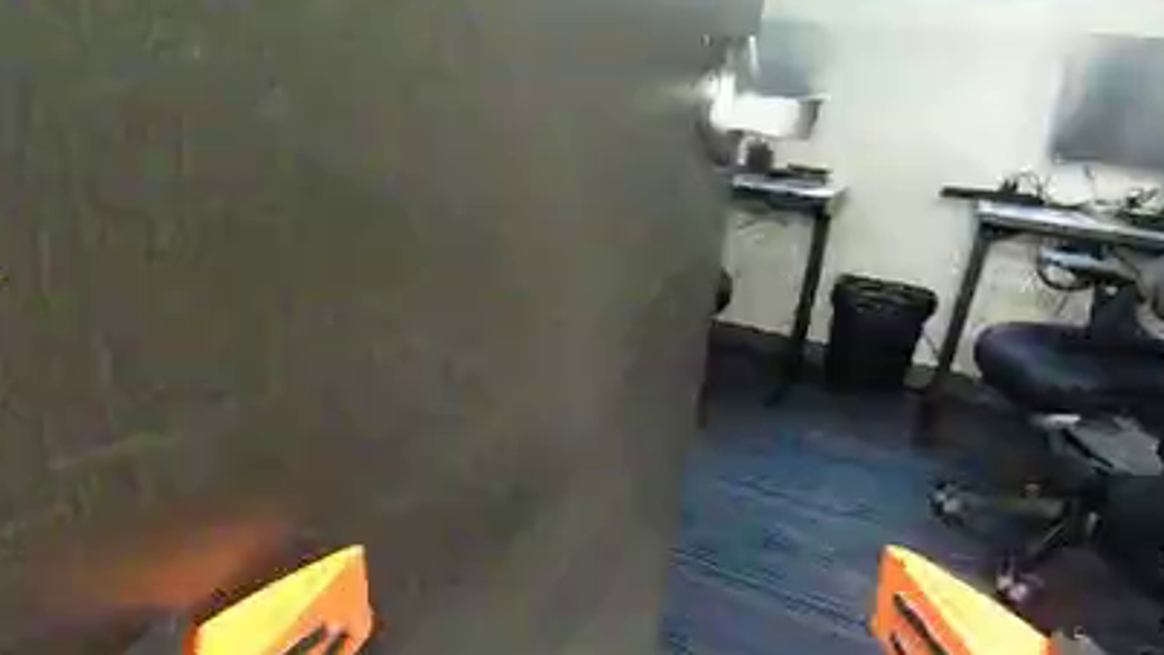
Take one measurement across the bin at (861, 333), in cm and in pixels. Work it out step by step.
True span ≈ 30.5 cm
Endpoints: (831, 331), (915, 339)
Span in the image = √((915 − 831)² + (339 − 331)²) = 84 px
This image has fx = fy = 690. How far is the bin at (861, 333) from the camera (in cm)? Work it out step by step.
Distance = focal length × true span ÷ span in the image = 690 × 30.5 ÷ 84 = 250.5 cm
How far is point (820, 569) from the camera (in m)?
1.63
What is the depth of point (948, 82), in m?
2.39
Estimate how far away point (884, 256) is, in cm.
269.6
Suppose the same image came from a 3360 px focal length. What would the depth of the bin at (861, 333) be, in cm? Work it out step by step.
Distance = focal length × true span ÷ span in the image = 3360 × 30.5 ÷ 84 = 1220.0 cm
